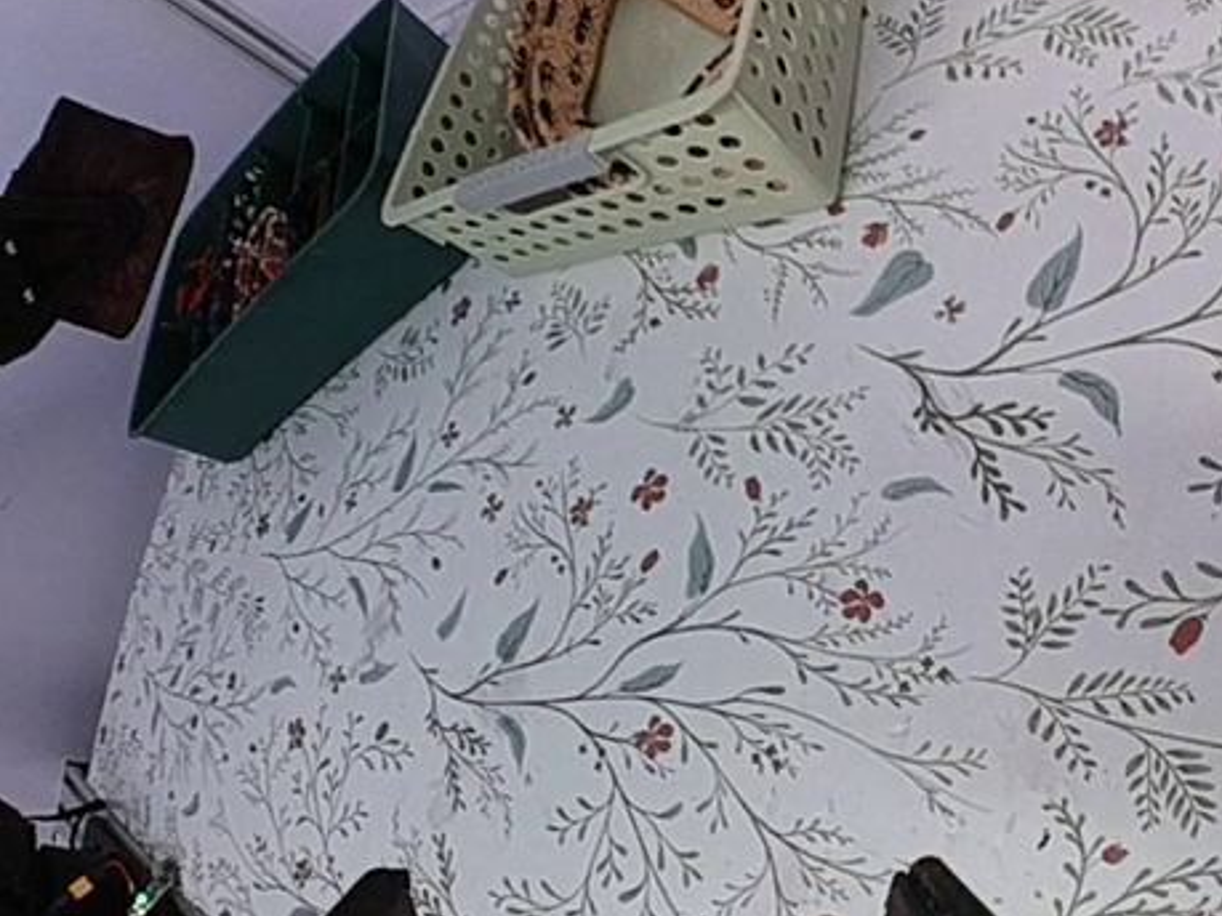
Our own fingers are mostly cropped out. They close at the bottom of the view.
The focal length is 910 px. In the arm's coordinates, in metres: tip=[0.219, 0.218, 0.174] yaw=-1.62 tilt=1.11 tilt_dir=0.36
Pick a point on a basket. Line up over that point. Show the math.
Basket: pixel (746, 150)
Where the gripper would land: (1050, 878)
Gap right in the picture ≈ -0.041 m
Gap up in the picture ≈ 0.247 m
Picture right, in the arm's axes = (cos(yaw), sin(yaw)) = (cos(-1.62), sin(-1.62)) = (-0.049, -0.999)
Picture up, in the arm's axes = (-sin(yaw), cos(yaw)) = (0.999, -0.049)
Move = gap right × picture right + gap up × picture up = -0.041 × (-0.049, -0.999) + 0.247 × (0.999, -0.049) = (0.249, 0.029) m
Target = tip + move = (0.219, 0.218) + (0.249, 0.029) = (0.468, 0.247) m
Length of the move = √(0.249² + 0.029²) = 0.251 m
Already lined up (within 0.02 m)? 0.251 ≥ 0.02, so no
